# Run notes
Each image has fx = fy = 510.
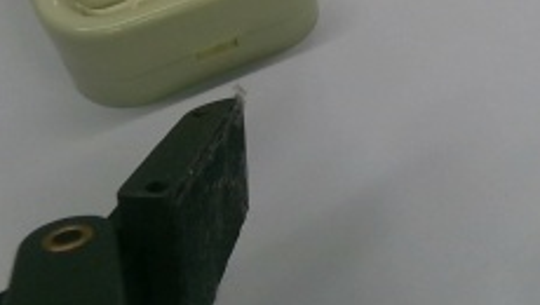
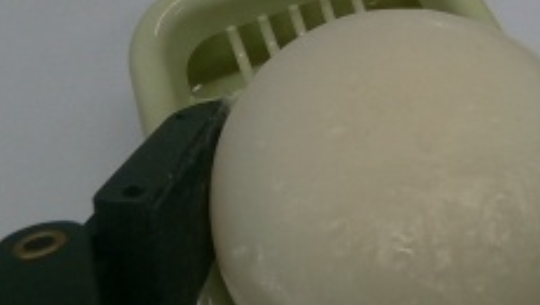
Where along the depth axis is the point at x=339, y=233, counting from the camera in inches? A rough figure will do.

3in

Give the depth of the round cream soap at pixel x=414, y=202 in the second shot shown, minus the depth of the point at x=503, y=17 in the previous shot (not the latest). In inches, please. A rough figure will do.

-4in

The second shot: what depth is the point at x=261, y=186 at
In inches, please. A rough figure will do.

3in

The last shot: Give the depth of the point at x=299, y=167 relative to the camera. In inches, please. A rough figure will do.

3in

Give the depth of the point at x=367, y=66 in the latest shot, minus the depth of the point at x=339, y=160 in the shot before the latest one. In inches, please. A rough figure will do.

-3in

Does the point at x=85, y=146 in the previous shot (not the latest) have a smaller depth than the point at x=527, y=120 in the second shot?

No

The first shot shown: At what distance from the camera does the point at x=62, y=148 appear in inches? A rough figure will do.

6in

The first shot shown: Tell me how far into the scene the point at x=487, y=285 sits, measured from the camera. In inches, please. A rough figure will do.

5in

